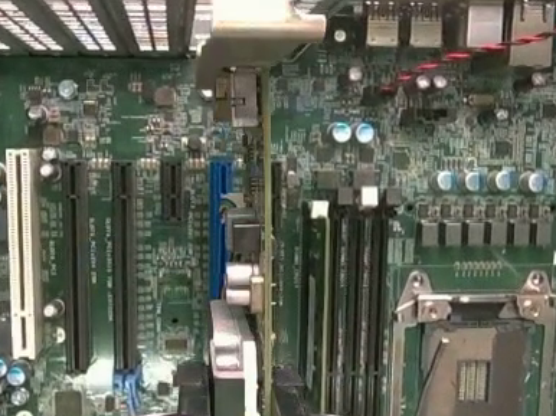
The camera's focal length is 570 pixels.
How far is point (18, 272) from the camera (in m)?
0.23
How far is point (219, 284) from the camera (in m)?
0.24
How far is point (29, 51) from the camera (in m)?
0.22
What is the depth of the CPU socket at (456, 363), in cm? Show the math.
Physical size ≈ 7.7 cm
Endpoints: (391, 360), (552, 368)
Apparent size = √((552 - 391)² + (368 - 360)²) = 161 px
Depth = focal length × physical size / apparent size = 570 × 7.7 / 161 = 27.3 cm
